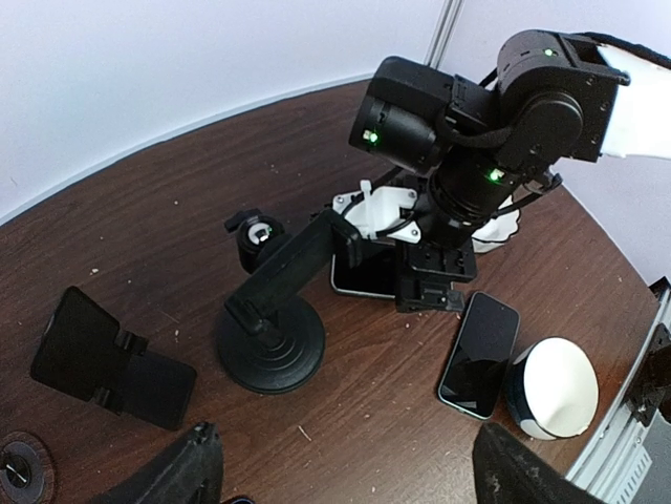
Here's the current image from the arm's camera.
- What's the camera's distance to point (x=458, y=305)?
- 30.5 cm
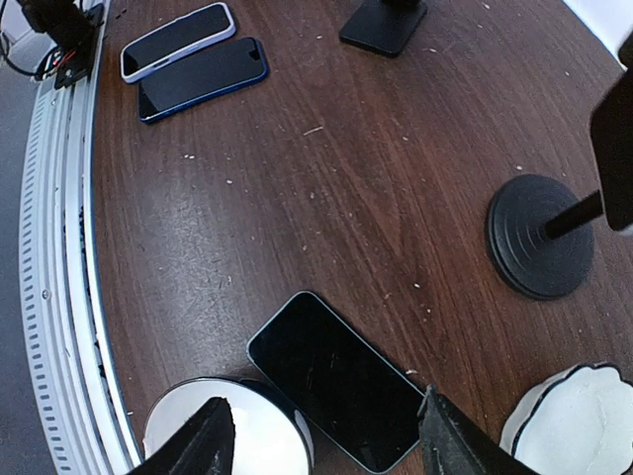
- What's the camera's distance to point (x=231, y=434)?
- 9.3 cm
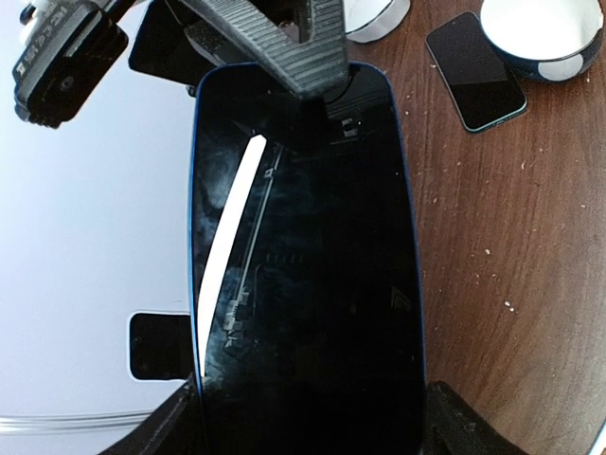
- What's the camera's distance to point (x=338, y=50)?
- 7.8 cm
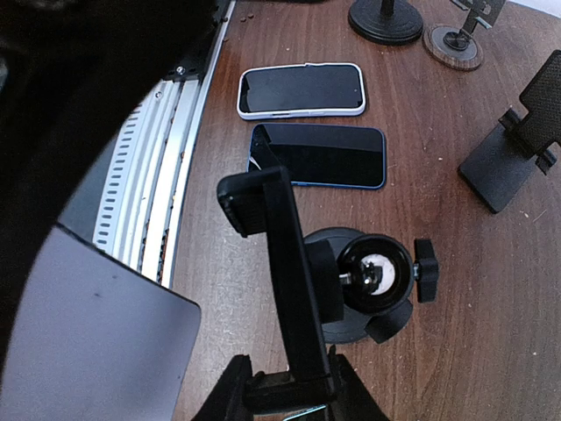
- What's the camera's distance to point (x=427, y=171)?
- 29.6 cm
